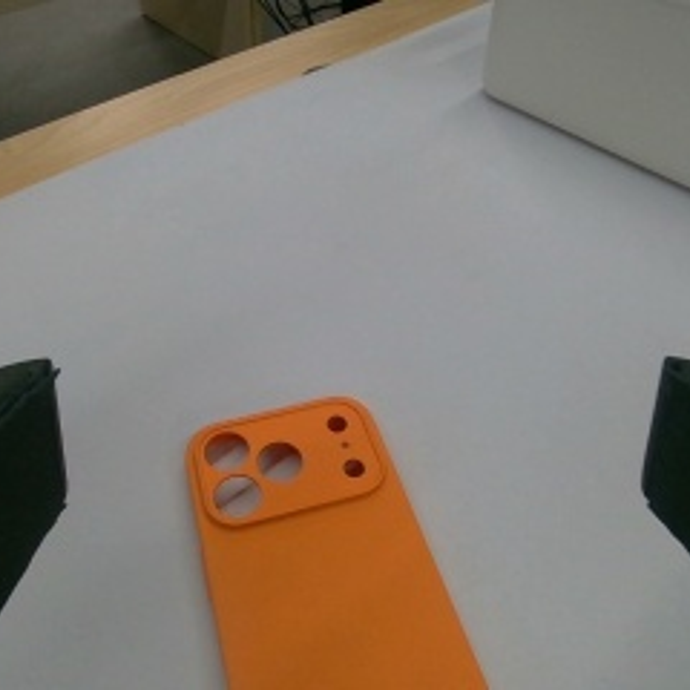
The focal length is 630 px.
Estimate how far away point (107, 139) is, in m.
0.437
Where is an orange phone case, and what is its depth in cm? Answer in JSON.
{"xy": [334, 613], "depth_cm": 20.0}
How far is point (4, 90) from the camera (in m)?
1.665
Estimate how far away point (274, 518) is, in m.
0.221
